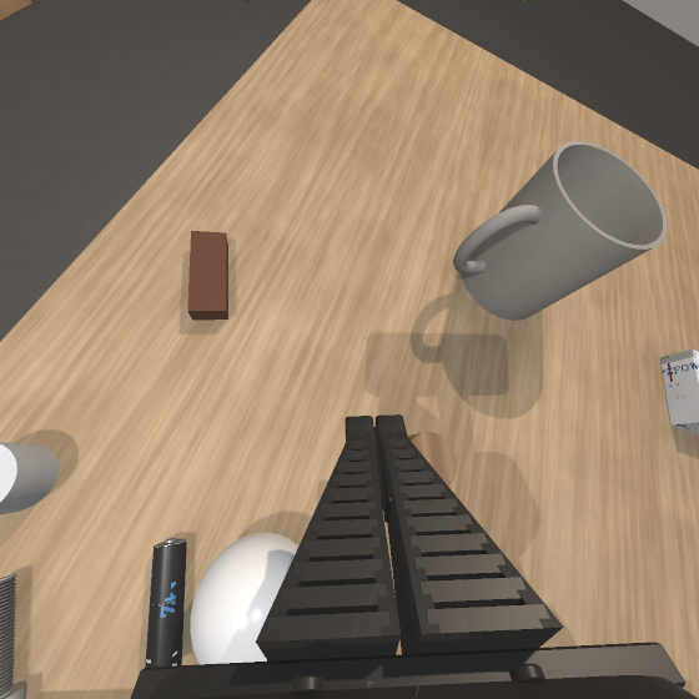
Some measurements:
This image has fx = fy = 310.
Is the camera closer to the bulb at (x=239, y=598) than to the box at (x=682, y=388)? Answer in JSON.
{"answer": true}
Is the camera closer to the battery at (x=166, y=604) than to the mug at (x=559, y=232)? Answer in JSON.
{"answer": true}
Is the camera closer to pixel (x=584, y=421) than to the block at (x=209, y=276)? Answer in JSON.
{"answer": false}
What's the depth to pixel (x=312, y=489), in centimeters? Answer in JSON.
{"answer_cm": 18.3}
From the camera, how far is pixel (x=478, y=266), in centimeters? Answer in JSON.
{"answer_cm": 24.0}
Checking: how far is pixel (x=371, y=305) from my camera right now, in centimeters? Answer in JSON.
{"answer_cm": 23.6}
